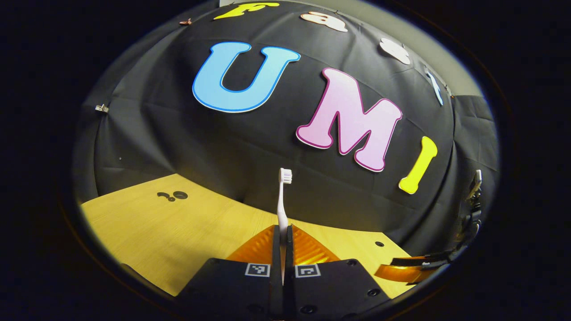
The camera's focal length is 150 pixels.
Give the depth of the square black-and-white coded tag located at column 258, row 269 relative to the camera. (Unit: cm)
6cm
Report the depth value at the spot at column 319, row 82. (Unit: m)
0.37m
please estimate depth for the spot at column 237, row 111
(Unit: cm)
39cm
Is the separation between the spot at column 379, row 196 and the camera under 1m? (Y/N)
Y
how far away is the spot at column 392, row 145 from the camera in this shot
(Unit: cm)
43cm
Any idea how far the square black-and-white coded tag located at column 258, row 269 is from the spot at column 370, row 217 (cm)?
67cm
